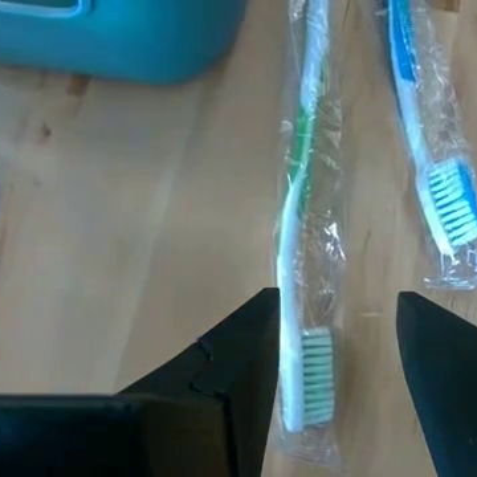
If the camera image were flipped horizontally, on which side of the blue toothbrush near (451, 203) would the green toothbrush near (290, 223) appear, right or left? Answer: right
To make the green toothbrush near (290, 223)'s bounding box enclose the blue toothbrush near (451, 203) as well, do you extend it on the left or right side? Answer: right
